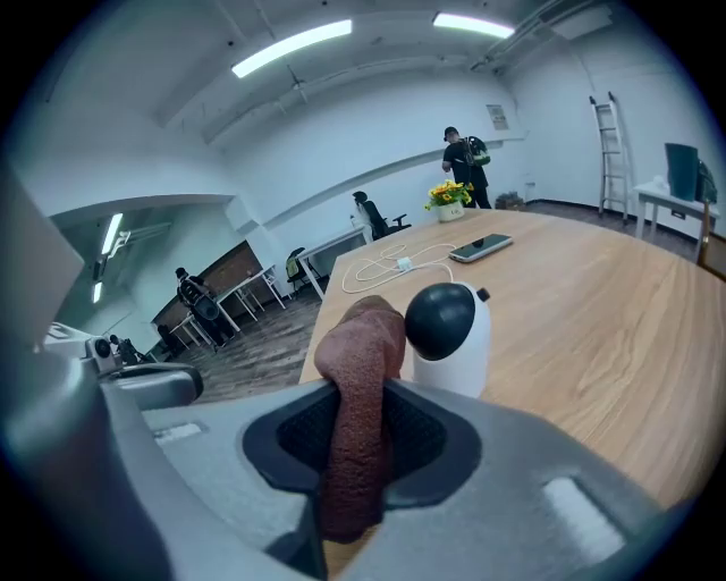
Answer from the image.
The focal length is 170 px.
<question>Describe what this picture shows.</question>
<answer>A gripper holds a wrinkled brown object by a wooden table with a phone, a white cable and a pot of yellow flowers, in a white-walled room with people and furniture in the background.</answer>
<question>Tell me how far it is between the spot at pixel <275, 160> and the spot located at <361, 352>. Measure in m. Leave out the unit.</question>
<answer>3.30</answer>
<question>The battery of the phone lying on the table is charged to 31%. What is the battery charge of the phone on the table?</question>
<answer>The phone's battery is charged to 31%.</answer>
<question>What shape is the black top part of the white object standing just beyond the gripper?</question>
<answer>The black top part is round, like a ball.</answer>
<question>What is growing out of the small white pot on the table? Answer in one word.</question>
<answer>Flowers</answer>
